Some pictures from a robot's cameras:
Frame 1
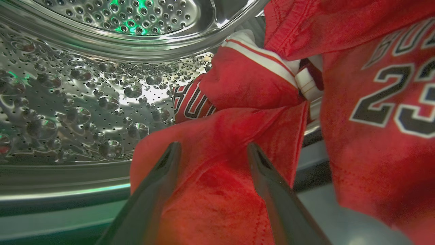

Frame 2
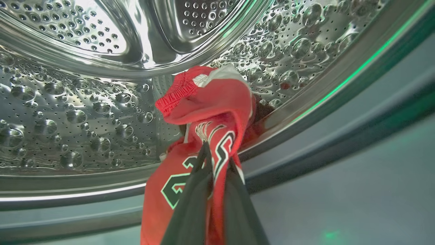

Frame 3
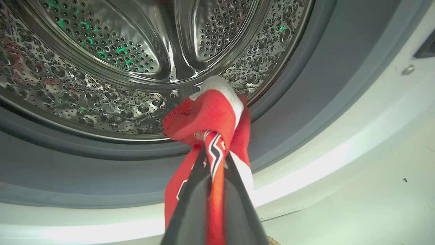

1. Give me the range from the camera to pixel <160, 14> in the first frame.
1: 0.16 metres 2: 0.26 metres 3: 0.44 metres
2
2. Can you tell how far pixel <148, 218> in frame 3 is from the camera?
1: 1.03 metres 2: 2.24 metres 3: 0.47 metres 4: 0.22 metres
4
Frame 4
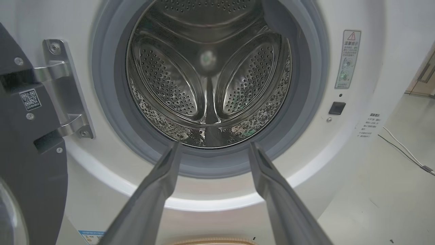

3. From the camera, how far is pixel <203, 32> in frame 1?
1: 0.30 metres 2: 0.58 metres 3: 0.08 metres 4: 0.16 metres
1
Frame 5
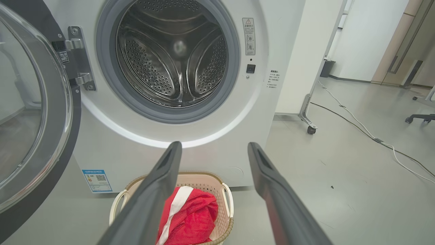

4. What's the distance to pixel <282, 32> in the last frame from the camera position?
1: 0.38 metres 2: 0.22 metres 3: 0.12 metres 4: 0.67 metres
1
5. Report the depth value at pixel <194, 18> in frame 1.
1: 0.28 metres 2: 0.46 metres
1
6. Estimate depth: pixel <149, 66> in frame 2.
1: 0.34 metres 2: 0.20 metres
1
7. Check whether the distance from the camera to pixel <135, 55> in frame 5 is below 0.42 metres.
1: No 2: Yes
1
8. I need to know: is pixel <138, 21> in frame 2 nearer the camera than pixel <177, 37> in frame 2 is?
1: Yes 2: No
1
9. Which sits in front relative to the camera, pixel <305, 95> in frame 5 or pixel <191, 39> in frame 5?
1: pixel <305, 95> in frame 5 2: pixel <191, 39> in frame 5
2
